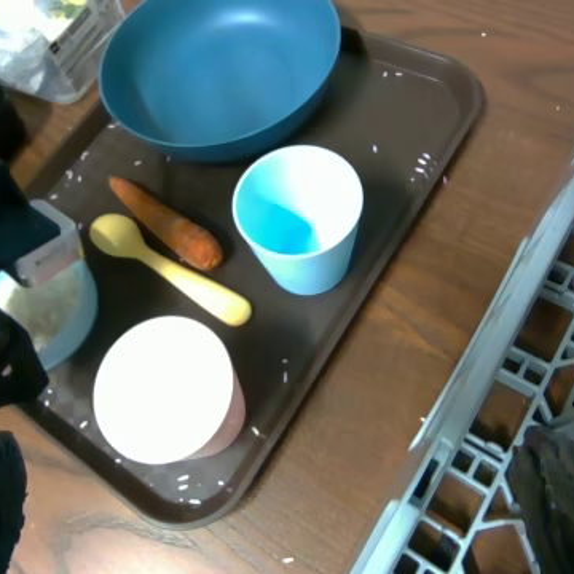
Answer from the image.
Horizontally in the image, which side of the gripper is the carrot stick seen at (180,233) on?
Left.
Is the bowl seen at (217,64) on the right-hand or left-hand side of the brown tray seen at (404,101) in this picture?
Left.
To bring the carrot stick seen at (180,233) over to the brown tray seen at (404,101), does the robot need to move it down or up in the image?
Up.
